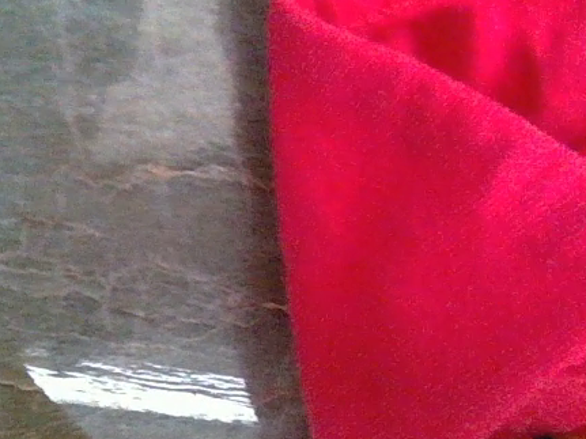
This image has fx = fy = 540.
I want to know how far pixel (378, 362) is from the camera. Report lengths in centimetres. about 9.2 centimetres
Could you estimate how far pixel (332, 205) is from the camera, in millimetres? about 92 millimetres
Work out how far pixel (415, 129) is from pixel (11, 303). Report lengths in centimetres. about 6.7 centimetres
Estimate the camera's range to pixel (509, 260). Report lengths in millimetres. about 88 millimetres
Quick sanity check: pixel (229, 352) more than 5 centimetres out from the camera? yes
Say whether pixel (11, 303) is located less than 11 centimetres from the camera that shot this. yes
